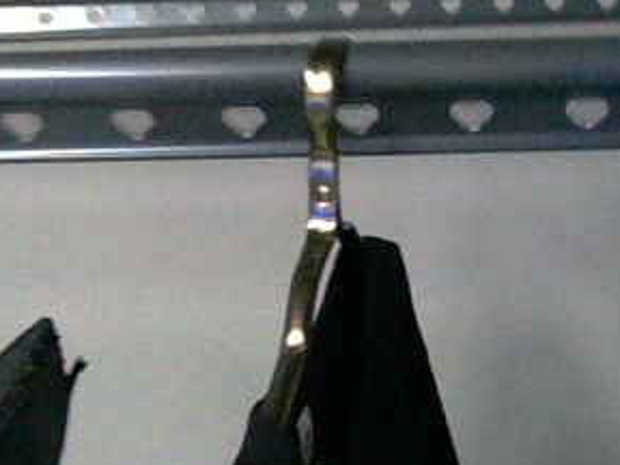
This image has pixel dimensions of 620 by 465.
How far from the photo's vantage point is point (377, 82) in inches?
14.22

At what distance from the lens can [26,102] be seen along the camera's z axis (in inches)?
14.79

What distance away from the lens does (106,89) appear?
0.371 meters

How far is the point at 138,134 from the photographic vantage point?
0.402 metres

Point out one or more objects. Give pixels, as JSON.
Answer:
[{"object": "hook", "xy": [317, 196]}]
